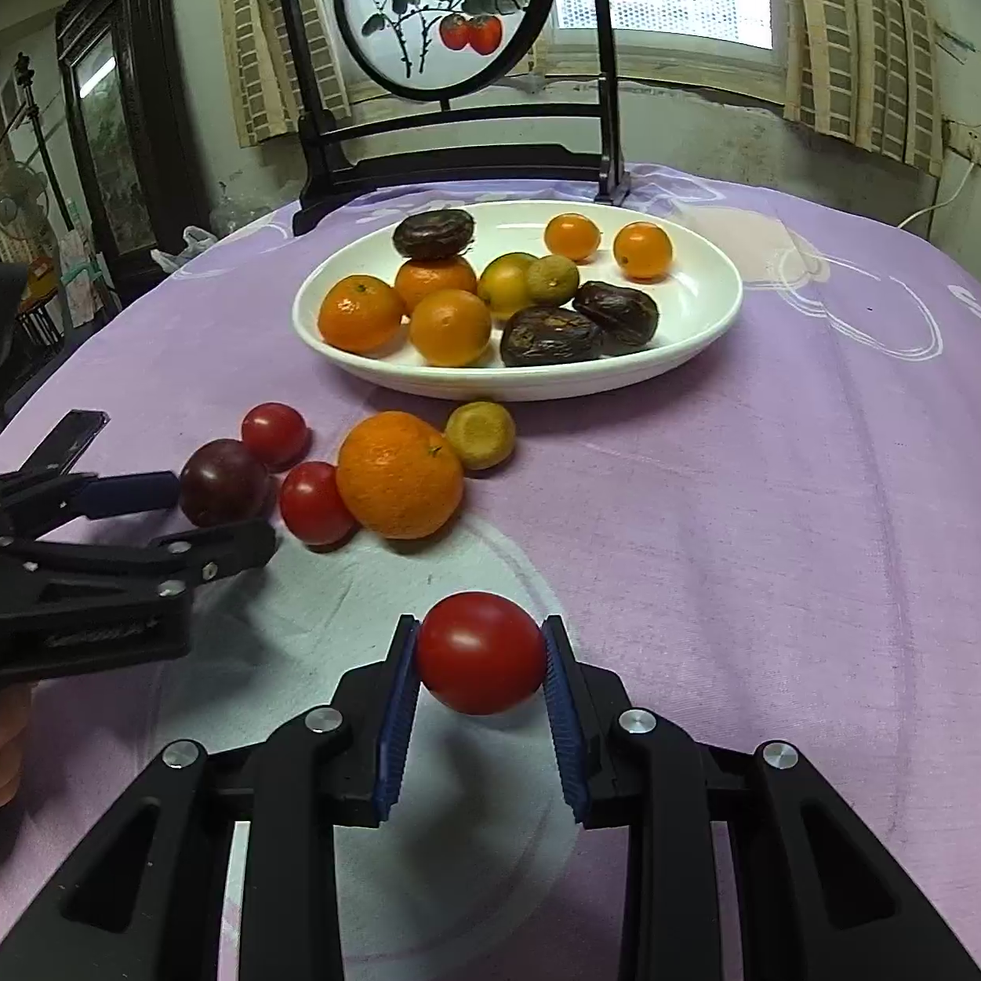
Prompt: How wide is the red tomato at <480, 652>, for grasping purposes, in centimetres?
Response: My estimate is 3.0 centimetres.

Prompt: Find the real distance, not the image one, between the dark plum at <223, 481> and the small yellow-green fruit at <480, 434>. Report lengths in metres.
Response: Close to 0.101 metres.

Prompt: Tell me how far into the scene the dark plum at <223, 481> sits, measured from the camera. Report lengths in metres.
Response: Close to 0.167 metres.

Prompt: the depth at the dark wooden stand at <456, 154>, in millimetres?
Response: 418 millimetres from the camera.

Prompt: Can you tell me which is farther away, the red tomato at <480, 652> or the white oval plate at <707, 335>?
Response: The white oval plate is deeper.

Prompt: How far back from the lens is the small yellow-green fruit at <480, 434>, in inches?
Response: Its depth is about 6.9 inches.

